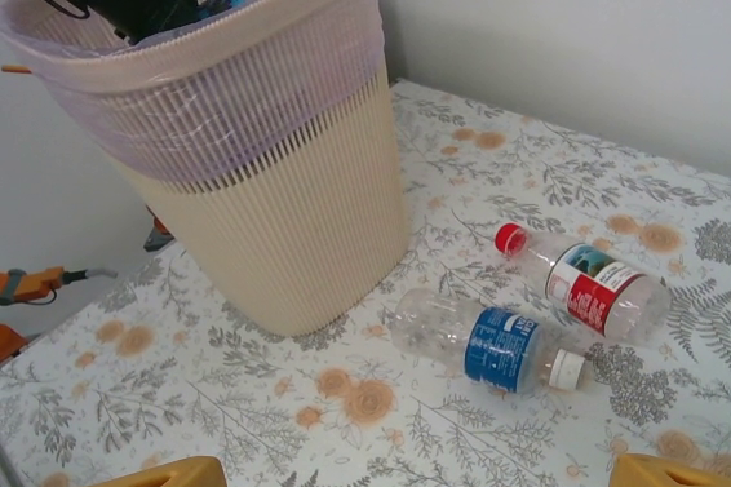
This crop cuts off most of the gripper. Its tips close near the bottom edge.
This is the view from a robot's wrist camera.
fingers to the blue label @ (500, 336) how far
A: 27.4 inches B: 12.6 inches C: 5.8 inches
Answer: B
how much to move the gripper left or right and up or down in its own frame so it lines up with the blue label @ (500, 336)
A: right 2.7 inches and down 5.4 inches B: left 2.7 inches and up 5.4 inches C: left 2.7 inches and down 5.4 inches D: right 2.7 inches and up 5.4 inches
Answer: A
